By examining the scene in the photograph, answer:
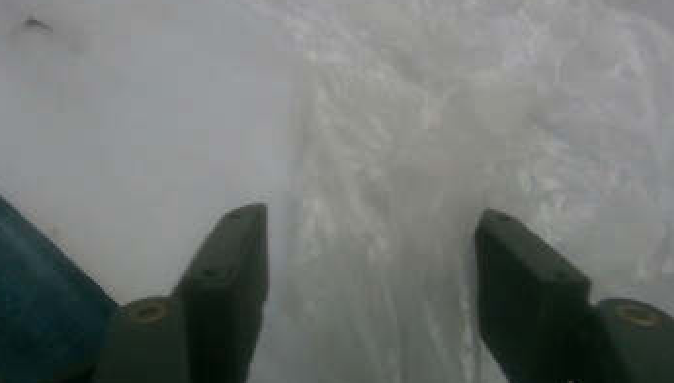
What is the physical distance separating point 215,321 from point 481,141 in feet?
0.33

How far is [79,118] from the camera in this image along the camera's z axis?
0.13 metres

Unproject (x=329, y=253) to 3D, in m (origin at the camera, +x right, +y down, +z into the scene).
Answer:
(-0.002, 0.015, 0.101)

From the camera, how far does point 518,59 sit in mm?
143

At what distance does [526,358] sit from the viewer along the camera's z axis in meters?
0.07

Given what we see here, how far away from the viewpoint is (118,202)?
12.5 centimetres

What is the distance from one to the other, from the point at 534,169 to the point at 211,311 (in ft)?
0.35

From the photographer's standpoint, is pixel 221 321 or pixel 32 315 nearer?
pixel 221 321

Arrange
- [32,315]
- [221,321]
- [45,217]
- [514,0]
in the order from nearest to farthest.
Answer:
[221,321] → [32,315] → [45,217] → [514,0]

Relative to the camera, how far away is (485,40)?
0.14 m

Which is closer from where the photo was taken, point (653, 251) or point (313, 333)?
point (313, 333)

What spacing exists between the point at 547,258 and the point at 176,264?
95mm

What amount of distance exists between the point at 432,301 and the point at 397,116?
2.45 inches

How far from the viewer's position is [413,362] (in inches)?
3.66

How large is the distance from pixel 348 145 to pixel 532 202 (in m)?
0.05

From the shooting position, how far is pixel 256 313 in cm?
8.5

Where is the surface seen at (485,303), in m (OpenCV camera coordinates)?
(0.032, 0.024, 0.091)

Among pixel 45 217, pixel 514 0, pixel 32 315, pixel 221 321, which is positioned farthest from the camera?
pixel 514 0

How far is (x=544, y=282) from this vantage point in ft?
0.23

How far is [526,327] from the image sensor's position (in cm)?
7.5

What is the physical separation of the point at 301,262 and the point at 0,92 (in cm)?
11.6

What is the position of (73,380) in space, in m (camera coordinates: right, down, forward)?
(-0.040, 0.028, 0.061)

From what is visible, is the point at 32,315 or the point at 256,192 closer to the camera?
the point at 32,315
